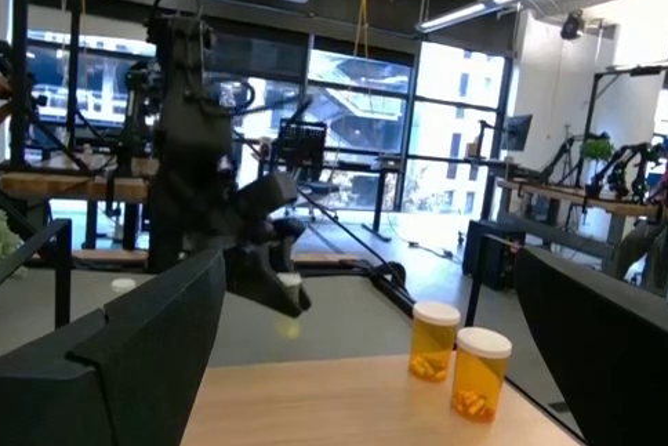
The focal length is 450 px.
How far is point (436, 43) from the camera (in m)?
4.47
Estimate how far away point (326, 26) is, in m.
4.29
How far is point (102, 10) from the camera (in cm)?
374.6
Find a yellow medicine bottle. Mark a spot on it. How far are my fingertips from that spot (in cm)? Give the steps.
Where the fingertips would meet: at (383, 275), depth ~ 10.9 cm
Yellow medicine bottle: at (438, 316), depth ~ 42.7 cm
Forward = object depth - fingertip depth = 42.7 - 10.9 = 31.8 cm
Right of the fingertips ~ 8.3 cm
Down from the fingertips ~ 9.4 cm
Total distance = sqrt(forward**2 + right**2 + down**2) = sqrt(31.8**2 + 8.3**2 + 9.4**2) = 34.2 cm
